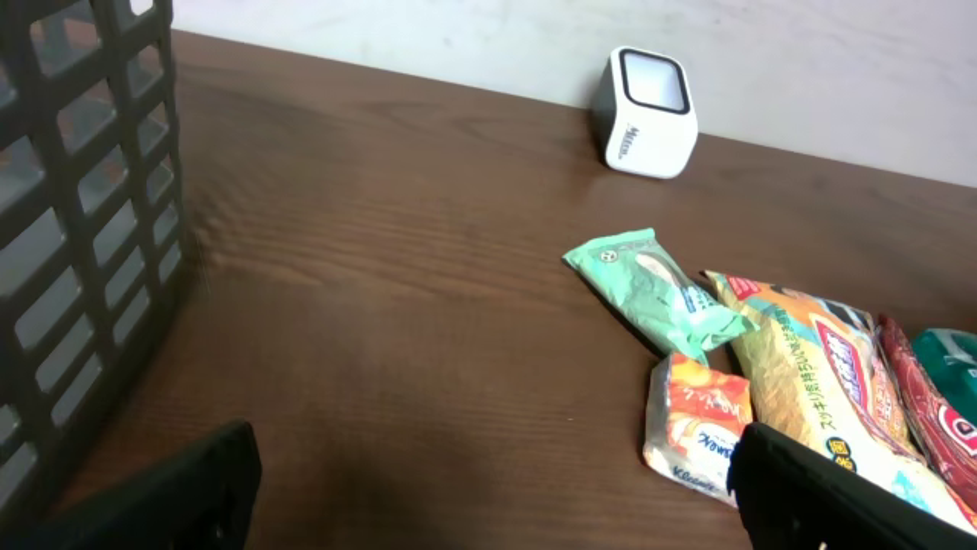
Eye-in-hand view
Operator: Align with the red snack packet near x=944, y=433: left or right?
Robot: Hmm, right.
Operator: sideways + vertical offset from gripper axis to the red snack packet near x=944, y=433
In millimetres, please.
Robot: You'd move 277 millimetres right and 146 millimetres down.
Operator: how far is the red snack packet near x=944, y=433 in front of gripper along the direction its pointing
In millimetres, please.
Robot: Around 158 millimetres to go.
